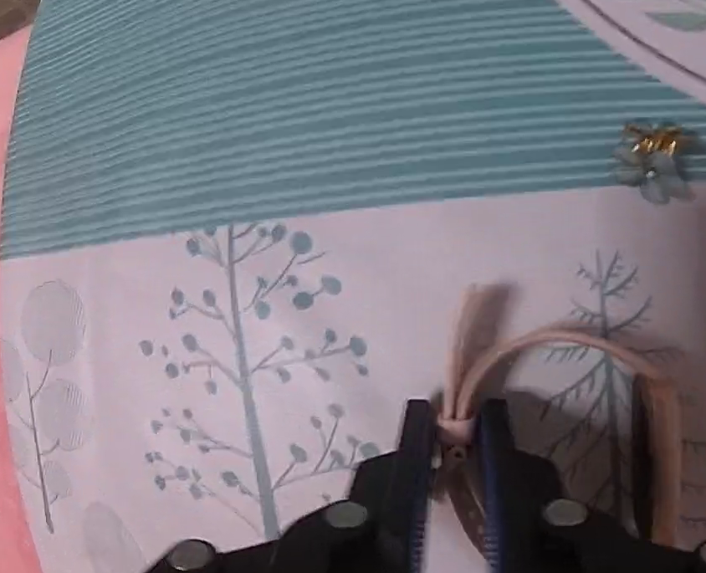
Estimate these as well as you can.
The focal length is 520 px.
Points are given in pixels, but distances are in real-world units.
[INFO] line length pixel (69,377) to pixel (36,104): 4.9 in.
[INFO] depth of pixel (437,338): 5.2 in.
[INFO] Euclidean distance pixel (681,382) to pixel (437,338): 2.6 in.
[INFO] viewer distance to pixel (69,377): 6.9 in.
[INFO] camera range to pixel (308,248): 5.7 in.
